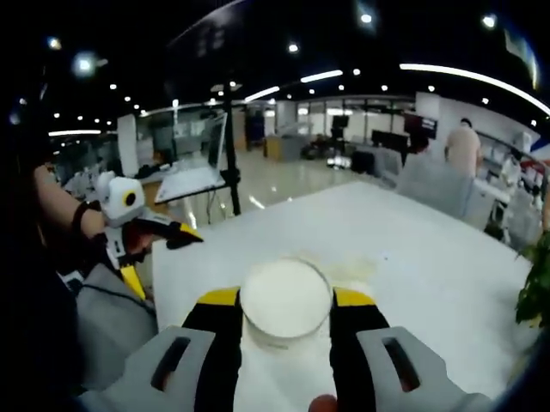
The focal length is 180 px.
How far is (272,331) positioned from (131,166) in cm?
650.5

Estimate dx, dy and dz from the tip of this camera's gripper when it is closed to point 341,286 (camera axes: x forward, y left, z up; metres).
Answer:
(0.175, -0.093, -0.086)

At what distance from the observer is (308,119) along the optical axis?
511.6 centimetres

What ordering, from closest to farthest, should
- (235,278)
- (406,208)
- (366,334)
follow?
(366,334) < (235,278) < (406,208)

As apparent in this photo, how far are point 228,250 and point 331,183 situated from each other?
11.417 ft

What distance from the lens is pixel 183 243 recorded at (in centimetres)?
52.3

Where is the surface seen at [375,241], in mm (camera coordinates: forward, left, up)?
(541, -296, -106)

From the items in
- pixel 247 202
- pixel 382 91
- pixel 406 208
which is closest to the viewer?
pixel 406 208

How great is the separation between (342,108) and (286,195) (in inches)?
141.97

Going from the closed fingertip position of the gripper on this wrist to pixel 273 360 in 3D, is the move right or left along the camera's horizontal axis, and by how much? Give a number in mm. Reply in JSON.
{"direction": "left", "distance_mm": 30}

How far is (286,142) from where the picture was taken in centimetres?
481.8

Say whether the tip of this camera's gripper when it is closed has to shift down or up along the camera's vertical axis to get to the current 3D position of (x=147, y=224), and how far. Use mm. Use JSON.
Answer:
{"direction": "up", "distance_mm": 29}

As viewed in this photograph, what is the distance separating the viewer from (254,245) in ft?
1.78

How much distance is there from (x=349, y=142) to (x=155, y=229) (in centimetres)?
505.7

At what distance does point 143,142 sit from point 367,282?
656.7 cm

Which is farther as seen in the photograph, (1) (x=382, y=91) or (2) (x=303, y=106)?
(2) (x=303, y=106)

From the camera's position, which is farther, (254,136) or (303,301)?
(254,136)

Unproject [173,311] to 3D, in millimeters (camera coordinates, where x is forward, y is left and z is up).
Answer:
(302, 246, -226)

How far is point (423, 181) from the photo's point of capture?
0.81 metres

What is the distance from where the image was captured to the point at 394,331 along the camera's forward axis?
0.169 ft

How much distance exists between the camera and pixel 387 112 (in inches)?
161.37

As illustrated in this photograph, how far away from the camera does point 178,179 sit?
2.345 feet

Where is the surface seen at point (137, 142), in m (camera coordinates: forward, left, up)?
(4.207, 4.763, 2.159)

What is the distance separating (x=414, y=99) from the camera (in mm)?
3366

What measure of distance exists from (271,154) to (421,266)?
507.4 centimetres

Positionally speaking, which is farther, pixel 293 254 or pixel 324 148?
pixel 324 148

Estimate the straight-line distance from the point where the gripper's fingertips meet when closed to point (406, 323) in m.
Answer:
0.34
